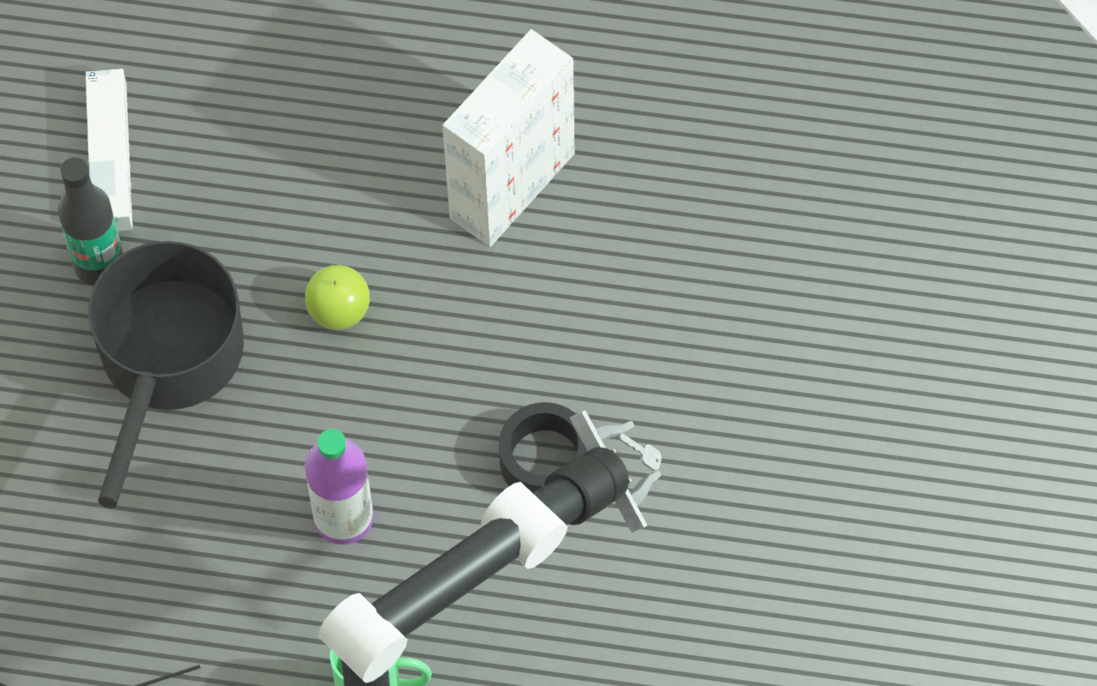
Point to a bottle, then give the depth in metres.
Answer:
[86,222], 4.349 metres

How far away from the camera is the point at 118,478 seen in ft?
13.941

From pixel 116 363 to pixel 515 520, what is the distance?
668mm

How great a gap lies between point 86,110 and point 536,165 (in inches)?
21.16

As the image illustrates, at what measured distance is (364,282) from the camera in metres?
4.425

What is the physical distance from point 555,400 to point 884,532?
1.325 feet

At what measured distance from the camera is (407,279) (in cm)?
448.0

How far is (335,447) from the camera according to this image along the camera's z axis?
416.2 centimetres

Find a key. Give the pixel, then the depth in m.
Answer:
(646, 452), 4.041 m

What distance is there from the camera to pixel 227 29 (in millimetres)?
4625

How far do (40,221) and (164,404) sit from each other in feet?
0.947

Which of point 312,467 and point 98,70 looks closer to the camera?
point 312,467

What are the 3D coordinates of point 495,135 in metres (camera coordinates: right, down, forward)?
(-0.058, -0.230, 4.299)

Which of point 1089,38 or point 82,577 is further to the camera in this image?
point 1089,38

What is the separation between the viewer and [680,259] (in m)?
4.487

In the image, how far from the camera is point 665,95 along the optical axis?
4.579 meters

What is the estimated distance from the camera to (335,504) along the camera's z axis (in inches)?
166.77

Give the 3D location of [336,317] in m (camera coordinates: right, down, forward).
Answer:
(-0.241, -0.029, 4.405)
